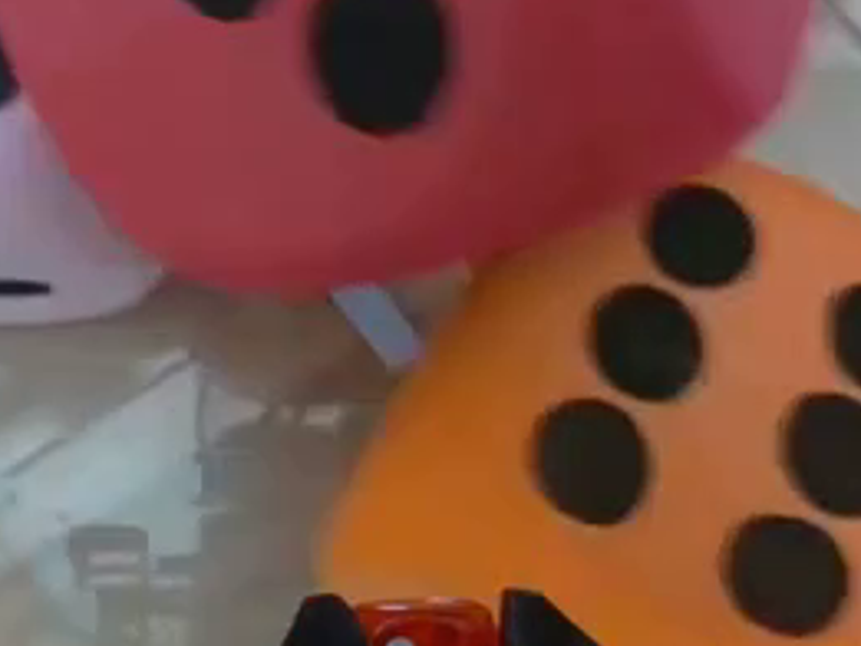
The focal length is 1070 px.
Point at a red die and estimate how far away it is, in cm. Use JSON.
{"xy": [371, 60], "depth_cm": 11.4}
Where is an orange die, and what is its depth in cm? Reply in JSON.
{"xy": [687, 449], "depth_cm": 15.3}
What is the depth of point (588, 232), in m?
0.161
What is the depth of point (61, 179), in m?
0.163
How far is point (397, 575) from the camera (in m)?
0.165
